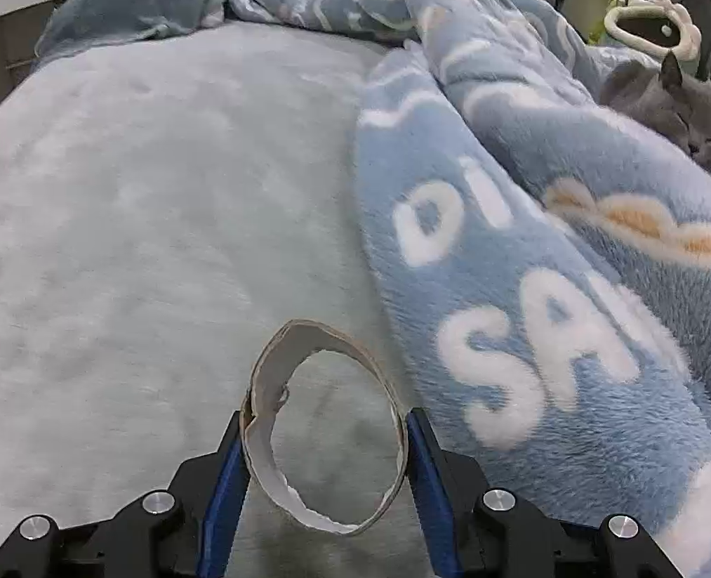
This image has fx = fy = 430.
**the surface at (385, 115) or the surface at (262, 55) nearer to camera**
The surface at (385, 115)

**Depth reading at the surface at (215, 531)?**
7.0cm

**Where along the depth axis is the surface at (294, 294), counting from the camera?**
20.1cm

**how much further is the surface at (114, 21) than the surface at (31, 445) from the cam**
49.6cm

**What's the distance from my viewpoint to the surface at (660, 215)?**
13.8cm

